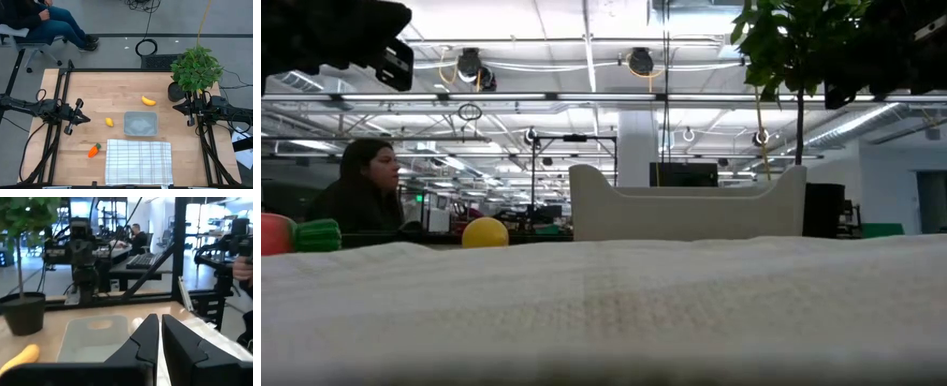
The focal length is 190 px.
Input: Along the viewing direction, how far away is the tupperware at (94, 337)?
(A) 0.480 m (B) 0.220 m (C) 0.101 m (D) 0.046 m
Output: (A) 0.480 m
Input: Distance of point (153, 304) from camera < 0.5 m?
(A) Yes (B) No
Output: (B) No
Input: Point (40, 205) and point (210, 218): how much farther off is the second one?
(A) 3.465 m (B) 1.774 m (C) 0.465 m (D) 0.909 m
Output: (A) 3.465 m
Input: Estimate the camera's range to point (158, 207).
(A) 6.592 m (B) 18.620 m (C) 11.079 m (D) 3.922 m
Output: (D) 3.922 m
Input: how about point (186, 343), is it farther than 0.05 m from the camera
(A) Yes (B) No
Output: (A) Yes
Input: Range to point (91, 231)?
(A) 0.591 m (B) 1.041 m (C) 1.833 m
Output: (A) 0.591 m
